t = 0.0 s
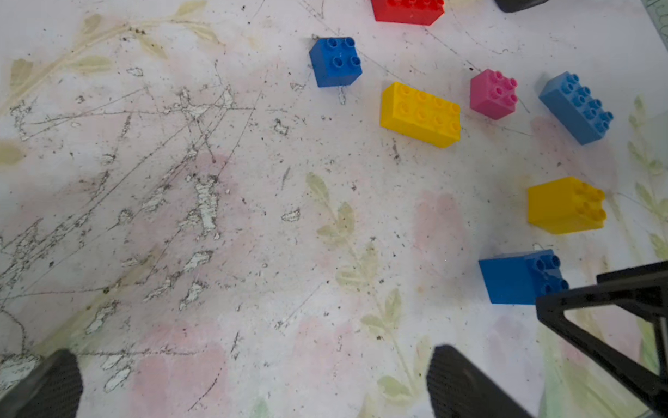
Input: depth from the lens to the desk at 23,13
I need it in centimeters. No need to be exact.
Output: Approx. 19 cm
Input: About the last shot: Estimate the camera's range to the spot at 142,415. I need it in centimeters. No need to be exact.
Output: Approx. 20 cm
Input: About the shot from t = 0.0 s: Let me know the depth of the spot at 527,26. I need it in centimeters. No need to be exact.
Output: Approx. 44 cm
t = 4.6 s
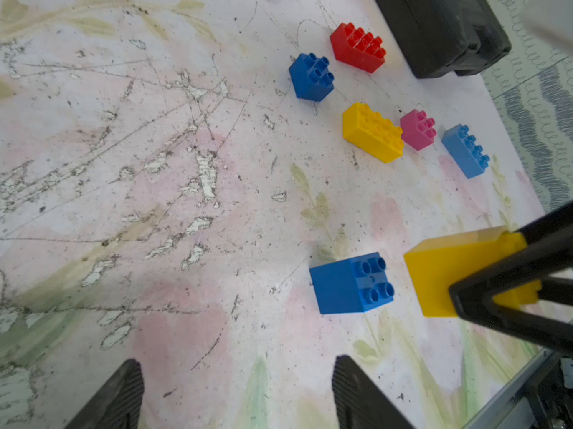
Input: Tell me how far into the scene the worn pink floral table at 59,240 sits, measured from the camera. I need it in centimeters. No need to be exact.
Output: Approx. 12 cm
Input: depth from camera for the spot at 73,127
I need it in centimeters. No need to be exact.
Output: Approx. 14 cm
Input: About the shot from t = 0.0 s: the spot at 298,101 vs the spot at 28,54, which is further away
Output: The spot at 298,101
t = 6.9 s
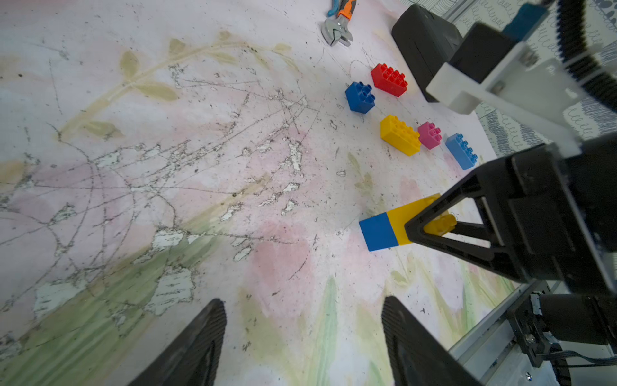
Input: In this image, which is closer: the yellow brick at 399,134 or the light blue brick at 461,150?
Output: The yellow brick
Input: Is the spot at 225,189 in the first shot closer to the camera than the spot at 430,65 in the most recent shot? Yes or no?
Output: Yes
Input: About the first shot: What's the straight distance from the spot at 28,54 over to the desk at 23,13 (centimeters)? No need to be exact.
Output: Approx. 3 cm
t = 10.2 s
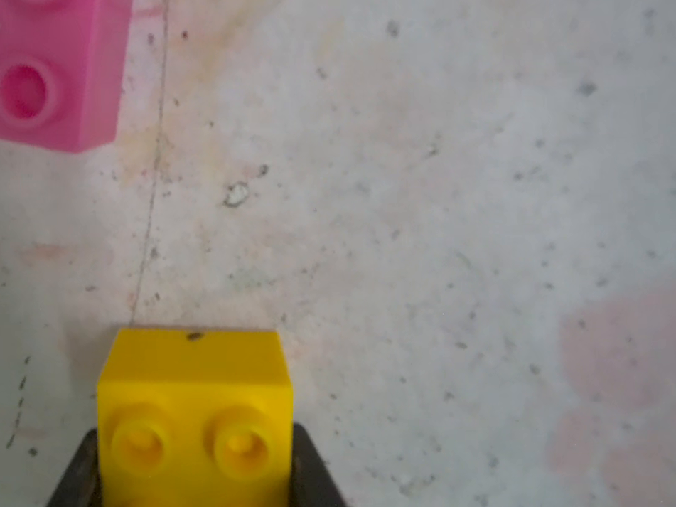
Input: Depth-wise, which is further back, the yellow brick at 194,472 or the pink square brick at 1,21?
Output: The yellow brick
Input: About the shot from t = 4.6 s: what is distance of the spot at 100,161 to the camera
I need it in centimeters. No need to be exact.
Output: Approx. 15 cm
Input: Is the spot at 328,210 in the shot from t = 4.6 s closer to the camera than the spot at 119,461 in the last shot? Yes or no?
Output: No
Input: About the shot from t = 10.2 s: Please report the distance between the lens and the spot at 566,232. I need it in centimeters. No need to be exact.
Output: Approx. 10 cm
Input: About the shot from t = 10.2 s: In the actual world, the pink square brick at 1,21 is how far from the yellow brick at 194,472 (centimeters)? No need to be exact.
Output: Approx. 7 cm
